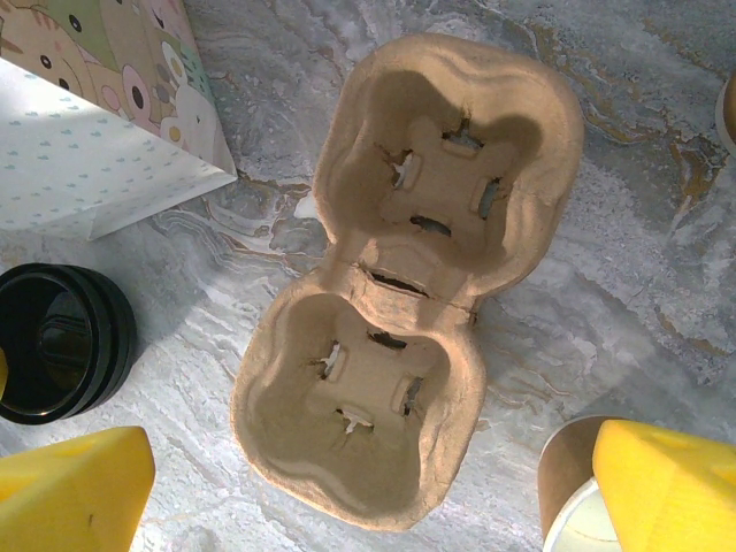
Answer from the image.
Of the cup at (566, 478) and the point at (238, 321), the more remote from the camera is the point at (238, 321).
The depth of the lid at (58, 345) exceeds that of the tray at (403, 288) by eight centimetres.
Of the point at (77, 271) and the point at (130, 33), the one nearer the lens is the point at (130, 33).
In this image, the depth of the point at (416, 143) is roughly twenty-three centimetres.
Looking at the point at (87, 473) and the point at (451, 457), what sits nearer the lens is the point at (87, 473).
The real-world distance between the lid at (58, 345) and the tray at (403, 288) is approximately twenty-two centimetres.
